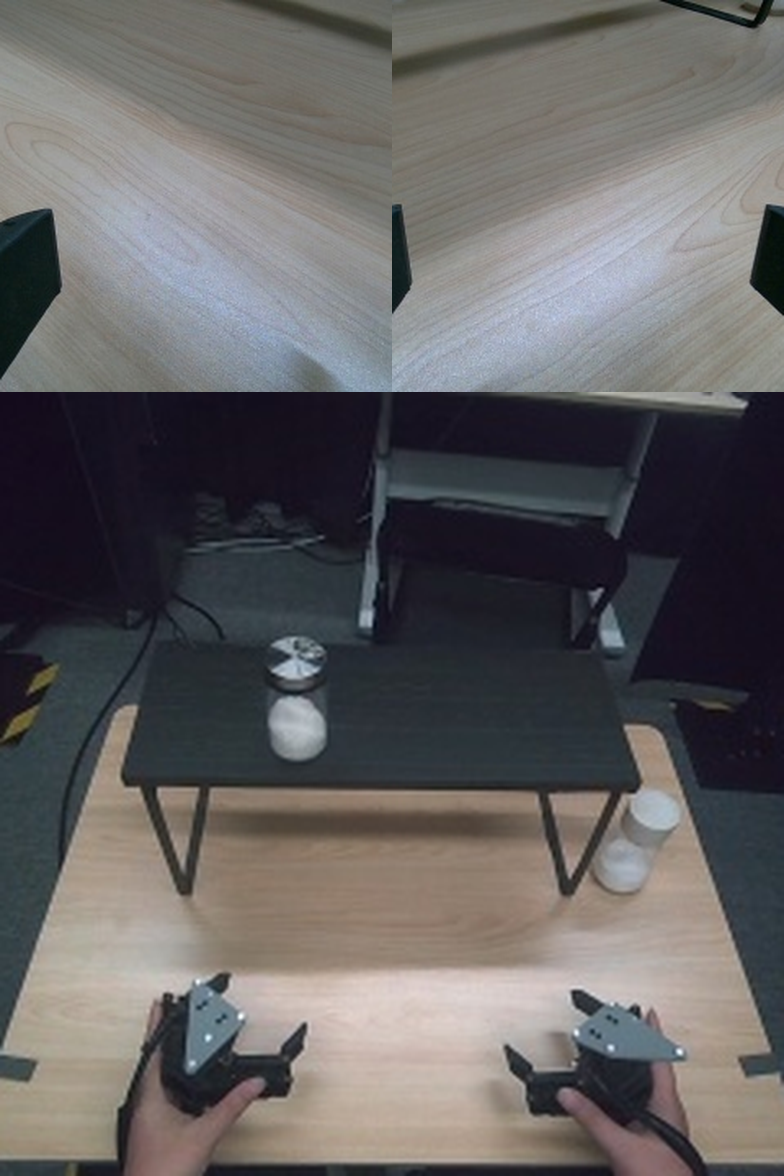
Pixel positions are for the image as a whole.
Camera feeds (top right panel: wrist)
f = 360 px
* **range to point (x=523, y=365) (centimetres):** 13
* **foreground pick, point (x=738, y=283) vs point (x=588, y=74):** point (x=738, y=283)
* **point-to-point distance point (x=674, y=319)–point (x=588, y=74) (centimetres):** 28
